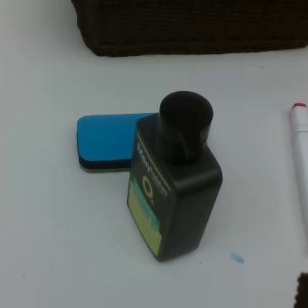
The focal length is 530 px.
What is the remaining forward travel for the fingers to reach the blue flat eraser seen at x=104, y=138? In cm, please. 31.6
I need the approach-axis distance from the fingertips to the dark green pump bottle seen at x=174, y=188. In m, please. 0.189
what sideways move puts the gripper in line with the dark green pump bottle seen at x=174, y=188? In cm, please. 3.8 right
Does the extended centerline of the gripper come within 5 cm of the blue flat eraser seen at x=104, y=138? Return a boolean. False
